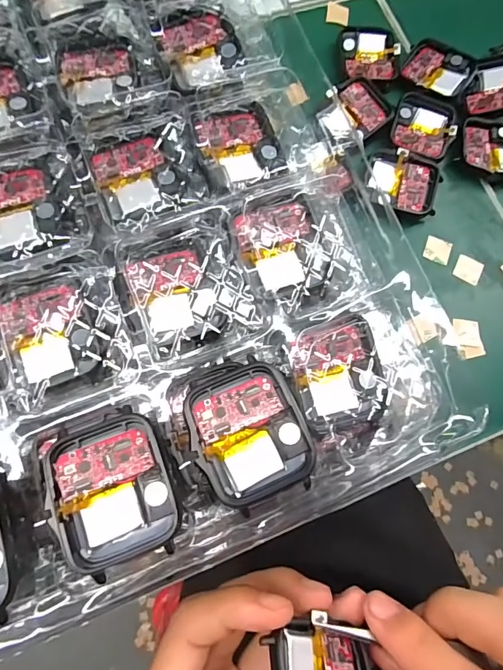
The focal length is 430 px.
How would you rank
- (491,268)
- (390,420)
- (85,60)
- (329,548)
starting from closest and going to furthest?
(390,420), (85,60), (491,268), (329,548)

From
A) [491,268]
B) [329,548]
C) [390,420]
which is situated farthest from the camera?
[329,548]

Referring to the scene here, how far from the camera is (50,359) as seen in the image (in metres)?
0.164

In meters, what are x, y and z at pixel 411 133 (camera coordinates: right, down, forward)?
(0.099, -0.125, 0.263)

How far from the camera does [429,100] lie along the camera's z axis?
26.9 centimetres

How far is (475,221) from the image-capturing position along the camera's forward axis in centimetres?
26.1

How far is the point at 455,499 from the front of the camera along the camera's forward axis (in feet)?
3.143

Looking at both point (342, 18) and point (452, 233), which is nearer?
point (452, 233)

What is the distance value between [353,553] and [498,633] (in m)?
0.146

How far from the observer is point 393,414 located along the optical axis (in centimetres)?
16.3

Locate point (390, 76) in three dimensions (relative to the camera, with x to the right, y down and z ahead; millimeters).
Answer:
(89, -165, 272)

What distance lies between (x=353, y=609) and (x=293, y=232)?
157mm

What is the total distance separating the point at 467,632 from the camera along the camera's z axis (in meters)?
0.154

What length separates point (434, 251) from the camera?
25.2 centimetres

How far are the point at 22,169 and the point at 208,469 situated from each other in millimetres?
146

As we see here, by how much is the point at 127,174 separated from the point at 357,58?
19.0cm

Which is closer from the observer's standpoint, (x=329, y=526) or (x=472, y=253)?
(x=472, y=253)

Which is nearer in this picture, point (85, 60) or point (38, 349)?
point (38, 349)

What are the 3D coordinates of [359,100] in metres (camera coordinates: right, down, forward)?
(0.067, -0.145, 0.262)

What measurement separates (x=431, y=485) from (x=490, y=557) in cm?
19.7

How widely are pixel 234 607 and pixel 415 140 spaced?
268mm

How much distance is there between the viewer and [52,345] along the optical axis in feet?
0.542

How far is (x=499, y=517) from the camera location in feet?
3.149
